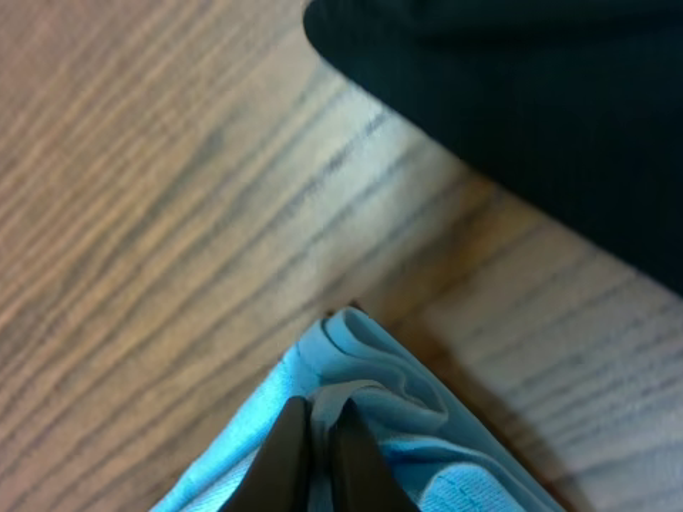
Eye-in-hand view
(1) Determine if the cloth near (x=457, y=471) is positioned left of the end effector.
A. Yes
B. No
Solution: B
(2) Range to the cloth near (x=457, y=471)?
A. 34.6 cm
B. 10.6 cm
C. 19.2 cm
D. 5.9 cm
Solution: B
